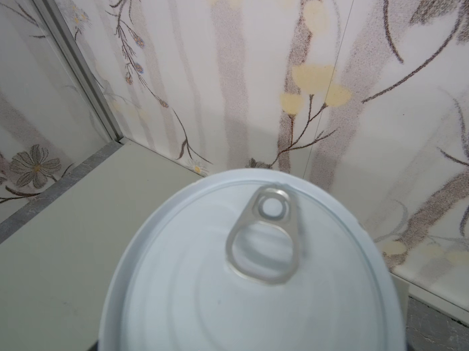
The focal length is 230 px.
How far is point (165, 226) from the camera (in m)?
0.07
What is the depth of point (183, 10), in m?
0.35
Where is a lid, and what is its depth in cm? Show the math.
Location: (252, 288)
Edge pixels: (115, 272), (388, 272)
Span in the image = 388 - 115 = 273 px
Physical span ≈ 7.5 cm
Distance = focal length * physical span / span in the image = 230 * 7.5 / 273 = 6.3 cm
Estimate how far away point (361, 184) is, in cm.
39.7
